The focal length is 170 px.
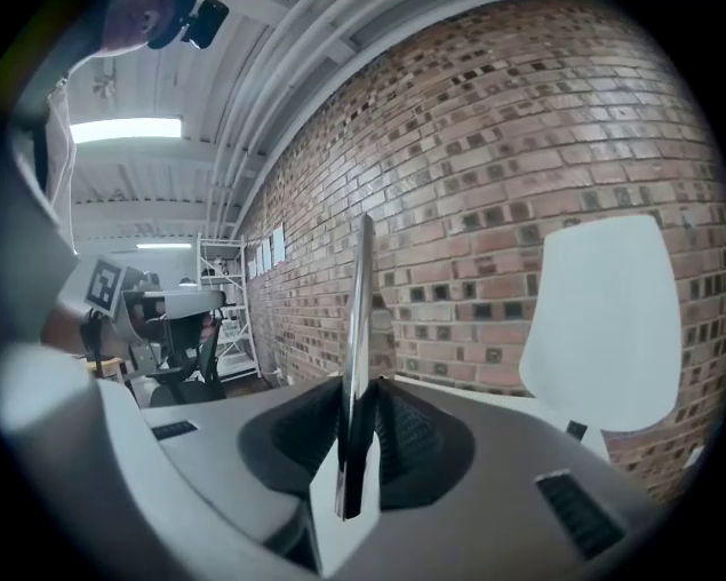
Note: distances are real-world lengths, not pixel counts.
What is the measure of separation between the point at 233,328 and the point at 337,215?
261.7 cm

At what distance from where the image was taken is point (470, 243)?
1.308 ft

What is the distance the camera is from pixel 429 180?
45.0 cm

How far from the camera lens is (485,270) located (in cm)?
38.0

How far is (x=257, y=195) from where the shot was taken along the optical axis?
5.380 feet

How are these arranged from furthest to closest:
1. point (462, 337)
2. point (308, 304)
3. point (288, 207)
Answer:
point (288, 207)
point (308, 304)
point (462, 337)

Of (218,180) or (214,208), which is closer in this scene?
(218,180)

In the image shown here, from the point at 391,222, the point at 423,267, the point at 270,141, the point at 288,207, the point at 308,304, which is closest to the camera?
the point at 423,267

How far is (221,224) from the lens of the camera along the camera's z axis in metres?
2.56

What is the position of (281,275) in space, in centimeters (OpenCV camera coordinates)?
(-59.8, -11.2, 119.3)

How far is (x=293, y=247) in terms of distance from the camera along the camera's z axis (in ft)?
3.43

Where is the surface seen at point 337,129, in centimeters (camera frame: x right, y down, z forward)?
(-13.2, -84.1, 69.4)

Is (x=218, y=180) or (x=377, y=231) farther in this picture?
(x=218, y=180)

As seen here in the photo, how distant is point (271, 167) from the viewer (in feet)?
4.41

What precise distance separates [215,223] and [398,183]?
3541mm

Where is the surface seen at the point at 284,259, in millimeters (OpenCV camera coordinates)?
(-562, -223, 1149)

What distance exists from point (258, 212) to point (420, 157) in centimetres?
177.8

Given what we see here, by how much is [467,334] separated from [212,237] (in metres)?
4.45

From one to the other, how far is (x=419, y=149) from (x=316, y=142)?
741mm

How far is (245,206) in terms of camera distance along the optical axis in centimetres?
212.6

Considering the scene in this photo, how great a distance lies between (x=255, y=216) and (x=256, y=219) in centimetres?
8.4

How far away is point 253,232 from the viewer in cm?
175.8

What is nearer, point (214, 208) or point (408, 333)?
point (408, 333)
